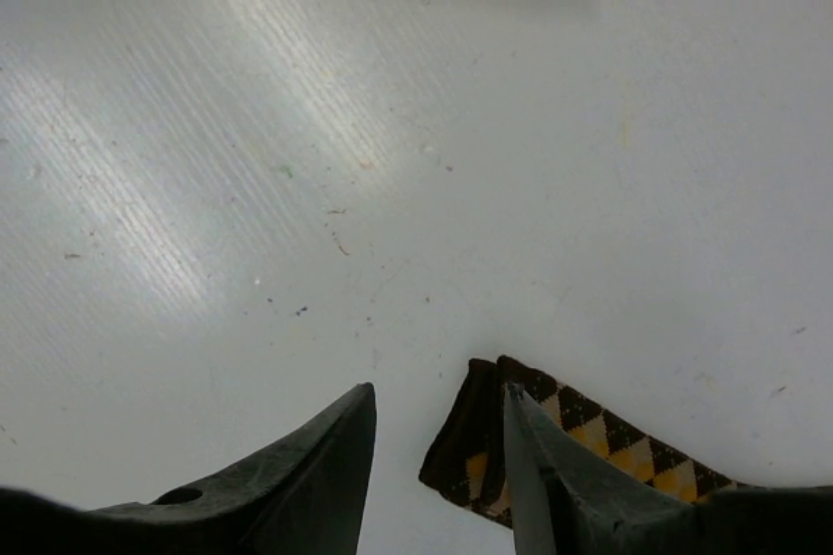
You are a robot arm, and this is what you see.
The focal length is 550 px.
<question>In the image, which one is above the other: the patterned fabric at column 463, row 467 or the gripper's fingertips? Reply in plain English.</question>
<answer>In the image, the gripper's fingertips are above the patterned fabric at column 463, row 467.</answer>
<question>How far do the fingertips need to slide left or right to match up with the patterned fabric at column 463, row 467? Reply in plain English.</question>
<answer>I need to move sideways to line up with the patterned fabric at column 463, row 467, and the move is 0.8 cm to the right.</answer>
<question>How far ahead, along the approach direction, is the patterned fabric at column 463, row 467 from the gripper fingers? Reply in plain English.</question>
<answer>Looking down the gripper's axis, the fingertips are behind the patterned fabric at column 463, row 467 by 4.7 cm.</answer>
